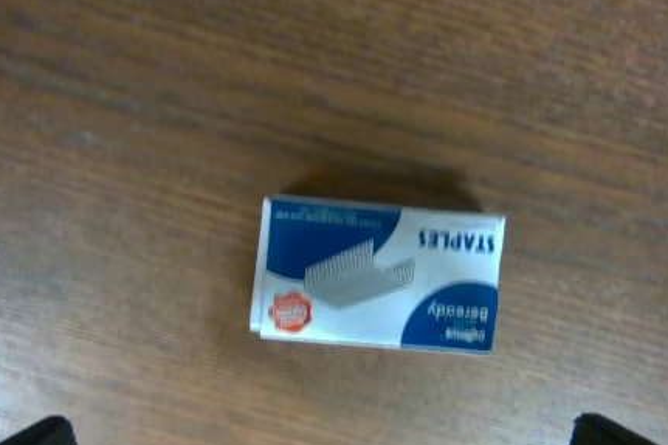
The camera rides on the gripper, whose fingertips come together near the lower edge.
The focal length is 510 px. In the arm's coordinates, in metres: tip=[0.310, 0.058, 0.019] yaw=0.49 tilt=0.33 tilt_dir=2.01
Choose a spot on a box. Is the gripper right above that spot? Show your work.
Box: at (378, 272)
Spot straight below the gripper: (324, 380)
Gap right in the picture ~ 0.011 m
Gap up in the picture ~ 0.031 m
Picture right, in the arm's axes = (cos(yaw), sin(yaw)) = (cos(0.49), sin(0.49)) = (0.882, 0.471)
Picture up, in the arm's axes = (-sin(yaw), cos(yaw)) = (-0.471, 0.882)
Move = gap right * picture right + gap up * picture up = 0.011 * (0.882, 0.471) + 0.031 * (-0.471, 0.882) = (-0.005, 0.033) m
Goal = tip + move = (0.310, 0.058) + (-0.005, 0.033) = (0.305, 0.091) m
Distance to move = sqrt((-0.005)**2 + 0.033**2) = 0.033 m
Lined up (within 0.02 m)? 0.033 >= 0.02, so no
